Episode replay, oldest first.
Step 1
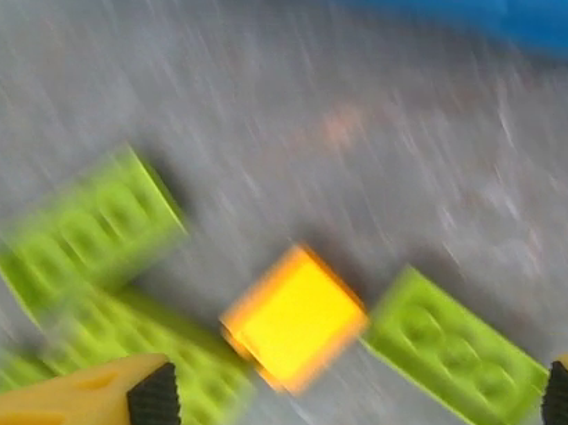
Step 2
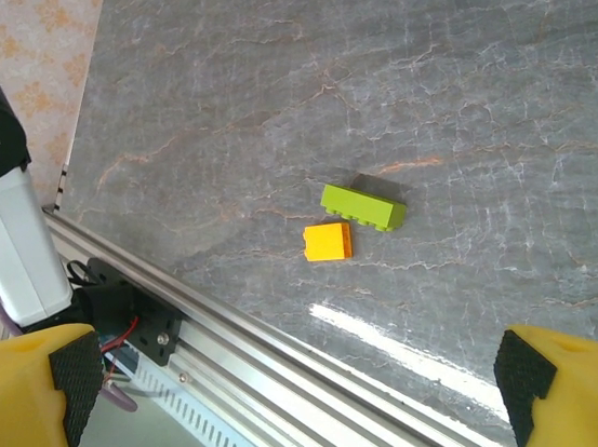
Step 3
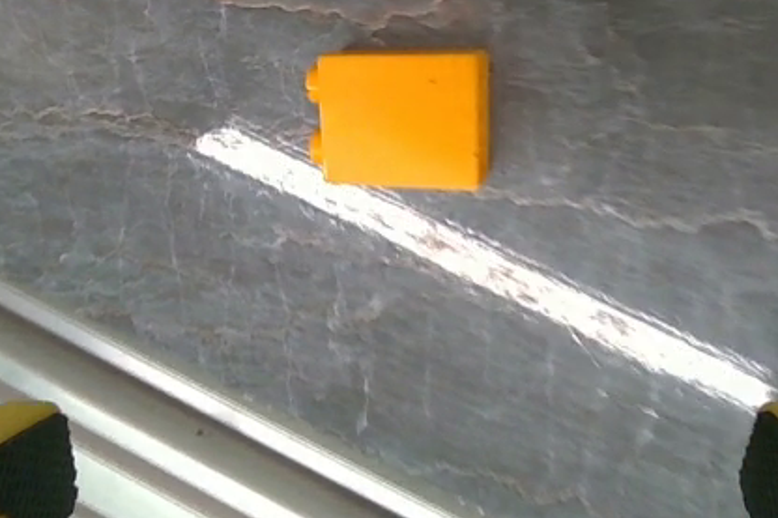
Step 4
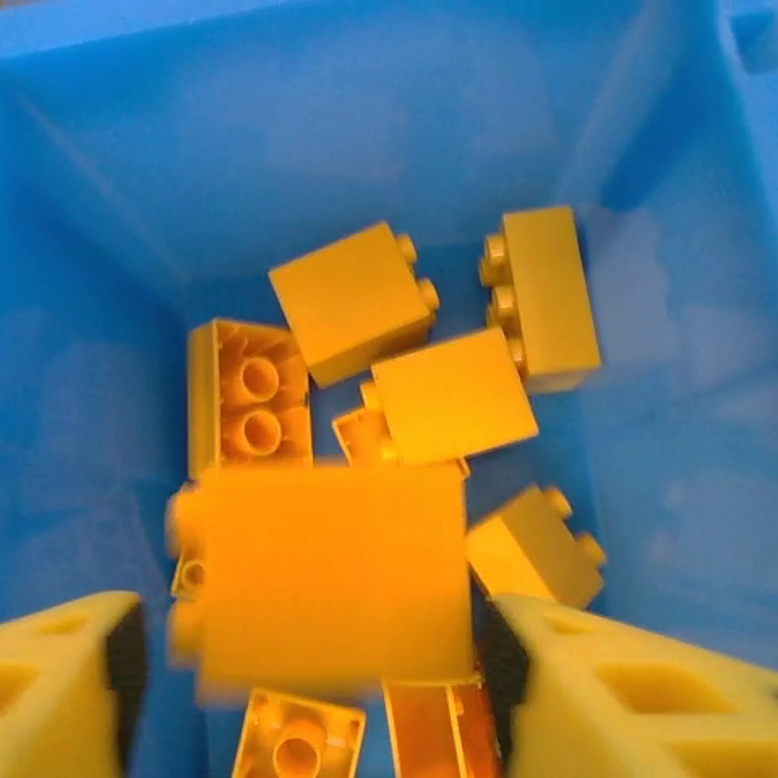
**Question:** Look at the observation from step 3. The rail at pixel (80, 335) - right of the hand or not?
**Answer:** no

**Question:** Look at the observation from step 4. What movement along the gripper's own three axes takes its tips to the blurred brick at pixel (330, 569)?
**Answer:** 2 mm right, 5 mm up and 6 mm forward in the hand's frame.

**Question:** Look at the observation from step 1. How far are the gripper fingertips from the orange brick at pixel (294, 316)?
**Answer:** About 97 mm.

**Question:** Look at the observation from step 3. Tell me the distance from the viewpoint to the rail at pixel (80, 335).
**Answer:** Its depth is about 229 mm.

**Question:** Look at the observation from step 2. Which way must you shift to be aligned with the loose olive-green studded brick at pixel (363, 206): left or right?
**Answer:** Right, judging by the image.

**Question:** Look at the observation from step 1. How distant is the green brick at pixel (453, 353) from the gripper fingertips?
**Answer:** Close to 111 mm.

